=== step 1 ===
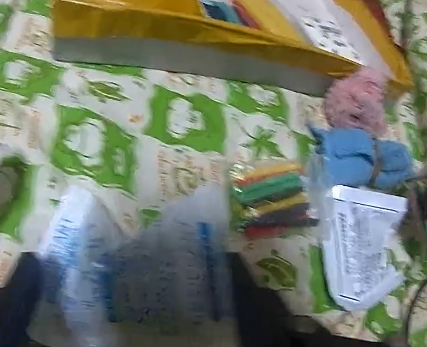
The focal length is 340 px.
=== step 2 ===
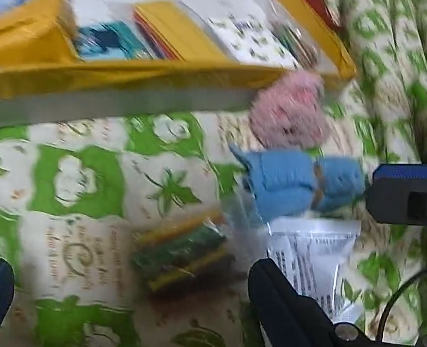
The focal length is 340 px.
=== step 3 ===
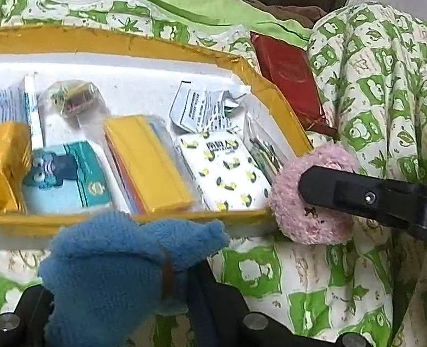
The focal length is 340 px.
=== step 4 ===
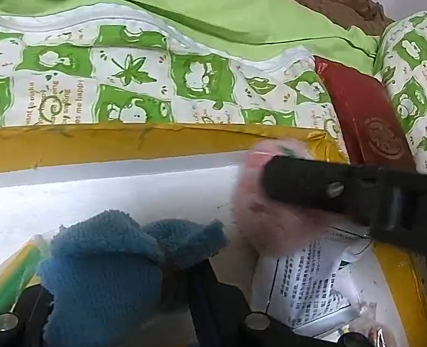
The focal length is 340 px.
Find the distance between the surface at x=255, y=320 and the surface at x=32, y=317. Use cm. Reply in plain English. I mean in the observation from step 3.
That's roughly 5.7 centimeters.

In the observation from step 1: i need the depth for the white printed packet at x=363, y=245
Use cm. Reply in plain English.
That's 18.3 centimeters.

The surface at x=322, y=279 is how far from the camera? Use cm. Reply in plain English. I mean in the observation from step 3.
That's 23.1 centimeters.

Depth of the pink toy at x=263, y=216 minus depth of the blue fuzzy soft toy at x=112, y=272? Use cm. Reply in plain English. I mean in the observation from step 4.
By about 6.5 centimeters.

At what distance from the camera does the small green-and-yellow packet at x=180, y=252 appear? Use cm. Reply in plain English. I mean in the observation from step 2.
Roughly 15.1 centimeters.

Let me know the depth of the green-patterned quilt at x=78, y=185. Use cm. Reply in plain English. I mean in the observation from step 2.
I'd estimate 14.9 centimeters.

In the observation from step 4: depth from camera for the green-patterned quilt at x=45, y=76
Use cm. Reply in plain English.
It's roughly 16.5 centimeters from the lens.

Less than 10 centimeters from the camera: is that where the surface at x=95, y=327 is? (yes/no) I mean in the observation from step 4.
Yes

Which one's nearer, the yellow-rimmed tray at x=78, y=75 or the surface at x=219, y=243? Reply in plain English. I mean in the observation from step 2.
The yellow-rimmed tray at x=78, y=75, by the look of it.

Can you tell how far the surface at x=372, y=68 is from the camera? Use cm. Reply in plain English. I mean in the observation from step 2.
Roughly 27.0 centimeters.

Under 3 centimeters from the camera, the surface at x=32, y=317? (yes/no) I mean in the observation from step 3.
No

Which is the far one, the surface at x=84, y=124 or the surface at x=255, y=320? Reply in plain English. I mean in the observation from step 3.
My answer is the surface at x=84, y=124.

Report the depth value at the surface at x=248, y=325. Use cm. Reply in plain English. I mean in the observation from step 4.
The depth is 7.9 centimeters.

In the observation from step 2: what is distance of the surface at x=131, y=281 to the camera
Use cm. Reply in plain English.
Looks like 13.9 centimeters.

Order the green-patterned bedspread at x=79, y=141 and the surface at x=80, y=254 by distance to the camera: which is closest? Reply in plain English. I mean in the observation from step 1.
The surface at x=80, y=254 is in front.

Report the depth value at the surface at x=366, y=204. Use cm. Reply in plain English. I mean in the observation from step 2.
It's about 13.4 centimeters away.

